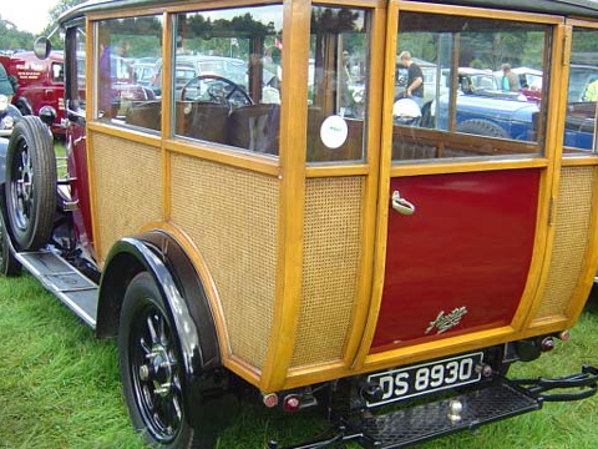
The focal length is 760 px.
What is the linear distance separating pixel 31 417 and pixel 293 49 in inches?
93.3

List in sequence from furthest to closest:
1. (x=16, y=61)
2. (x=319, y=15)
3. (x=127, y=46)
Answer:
(x=16, y=61) → (x=127, y=46) → (x=319, y=15)

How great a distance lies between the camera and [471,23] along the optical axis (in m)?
3.04

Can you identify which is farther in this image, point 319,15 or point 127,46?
point 127,46

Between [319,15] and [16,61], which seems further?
[16,61]

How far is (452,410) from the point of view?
322cm

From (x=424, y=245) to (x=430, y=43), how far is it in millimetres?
828

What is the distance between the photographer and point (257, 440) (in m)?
3.51

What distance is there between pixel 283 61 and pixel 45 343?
2.73m

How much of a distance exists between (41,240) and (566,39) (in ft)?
11.2

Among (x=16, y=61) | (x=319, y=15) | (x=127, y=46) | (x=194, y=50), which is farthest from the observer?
(x=16, y=61)

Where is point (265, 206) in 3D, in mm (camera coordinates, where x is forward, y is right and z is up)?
(2674, -116, 64)

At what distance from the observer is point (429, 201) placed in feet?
9.41

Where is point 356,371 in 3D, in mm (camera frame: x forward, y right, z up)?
(2940, 225, -568)

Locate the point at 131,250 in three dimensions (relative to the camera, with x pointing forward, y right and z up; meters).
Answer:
(3.35, -0.74, -0.11)

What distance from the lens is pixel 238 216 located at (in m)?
2.85

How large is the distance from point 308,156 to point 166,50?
102cm

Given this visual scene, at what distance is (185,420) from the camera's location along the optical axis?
123 inches

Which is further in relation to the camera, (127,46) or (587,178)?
(127,46)

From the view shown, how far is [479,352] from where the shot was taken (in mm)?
3406

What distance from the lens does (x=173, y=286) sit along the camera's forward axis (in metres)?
3.11

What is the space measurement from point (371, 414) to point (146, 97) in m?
1.85

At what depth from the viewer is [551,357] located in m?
4.64
